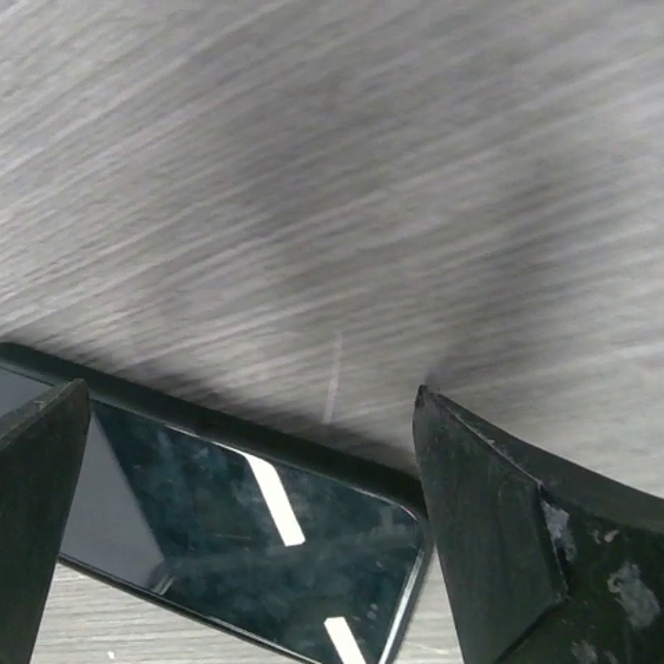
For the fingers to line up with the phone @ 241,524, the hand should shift 0.2 centimetres left.
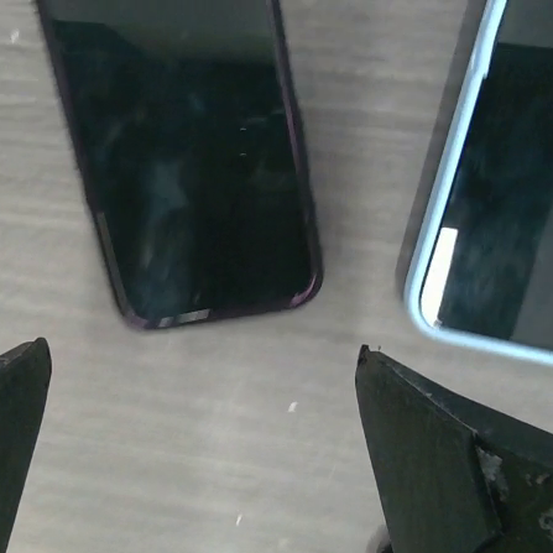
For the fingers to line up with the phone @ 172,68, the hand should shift 0.9 centimetres left.
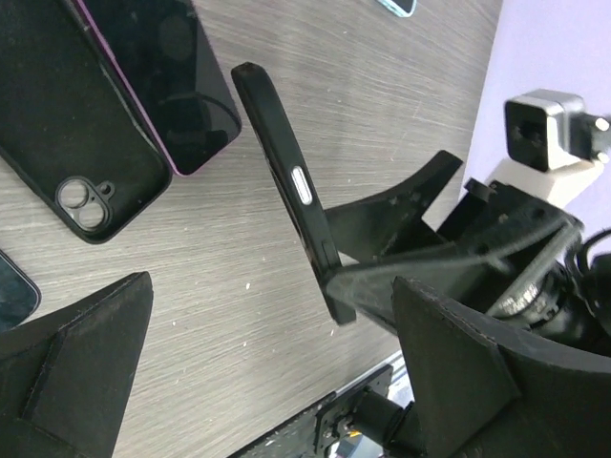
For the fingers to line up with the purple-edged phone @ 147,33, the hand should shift 7.6 centimetres left.
